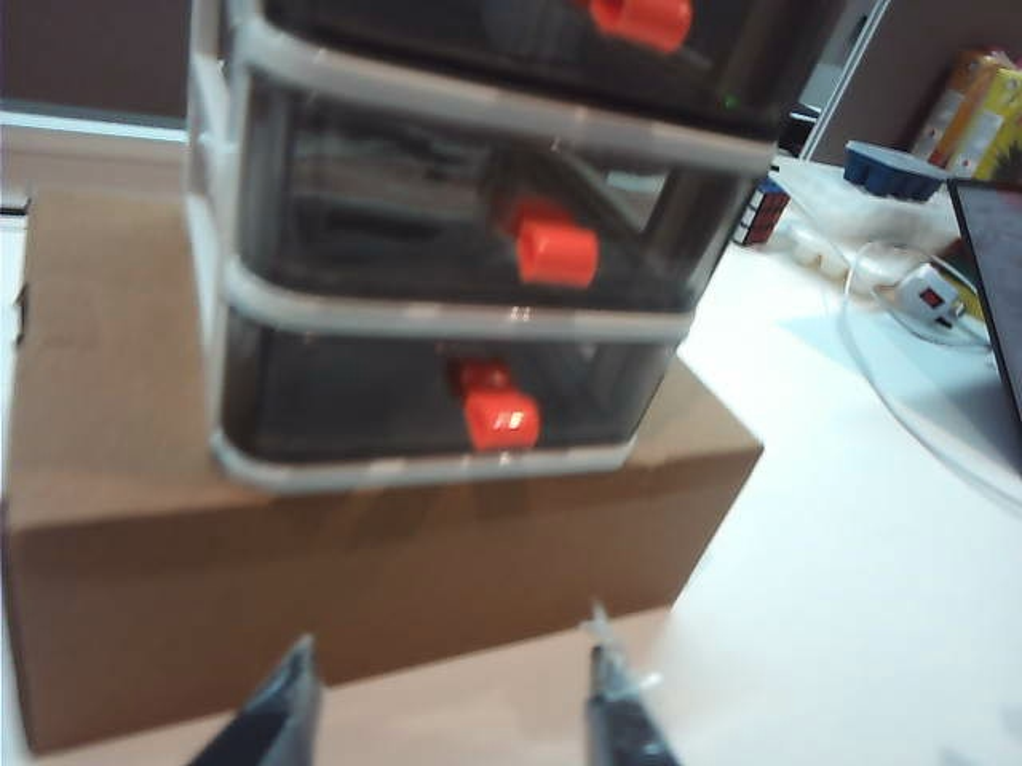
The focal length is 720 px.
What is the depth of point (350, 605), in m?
0.226
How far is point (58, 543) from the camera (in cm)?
16.7
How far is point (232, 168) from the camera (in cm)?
15.6
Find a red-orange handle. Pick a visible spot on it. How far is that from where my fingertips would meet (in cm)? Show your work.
Where the fingertips would meet: at (453, 675), depth ≈ 9.5 cm
Red-orange handle: at (499, 420), depth ≈ 19.1 cm
Ahead = object depth - fingertip depth = 19.1 - 9.5 = 9.6 cm
Right of the fingertips ≈ 0.2 cm
Down from the fingertips ≈ -2.9 cm
Straight-line distance = sqrt(ahead^2 + right^2 + down^2) = sqrt(9.6^2 + 0.2^2 + (-2.9)^2) = 10.0 cm
